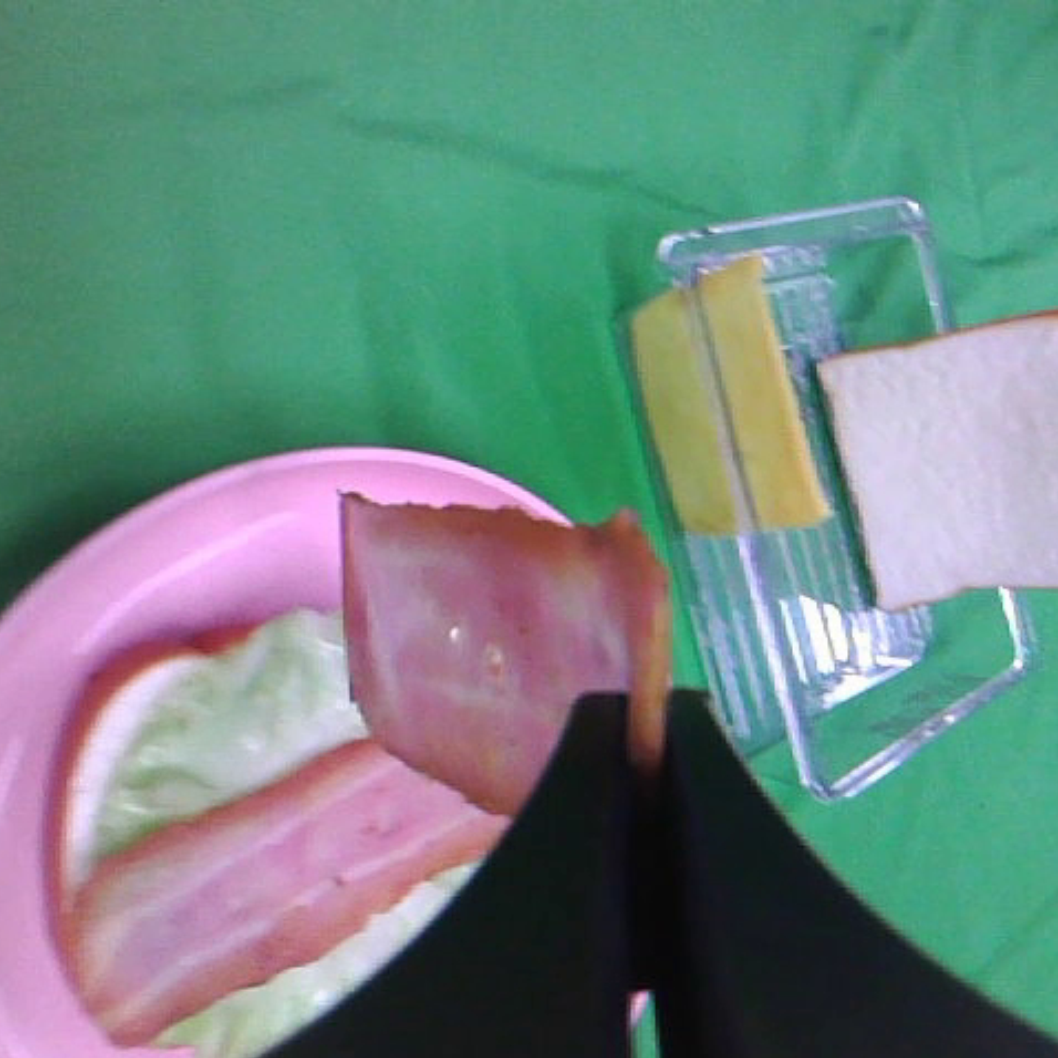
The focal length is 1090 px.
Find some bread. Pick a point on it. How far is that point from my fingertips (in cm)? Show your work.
Where the fingertips would meet: pixel (632, 769), depth: about 12.1 cm
Bread: pixel (1023, 452), depth: about 40.0 cm
Ahead = object depth - fingertip depth = 40.0 - 12.1 = 27.9 cm
Right of the fingertips: about 14.3 cm
Down from the fingertips: about -4.3 cm
Straight-line distance = sqrt(ahead^2 + right^2 + down^2) = sqrt(27.9^2 + 14.3^2 + (-4.3)^2) = 31.6 cm
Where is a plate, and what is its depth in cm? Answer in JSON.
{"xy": [231, 547], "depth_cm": 28.4}
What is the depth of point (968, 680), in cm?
43.3
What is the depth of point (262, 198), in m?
0.316
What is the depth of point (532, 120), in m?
0.379
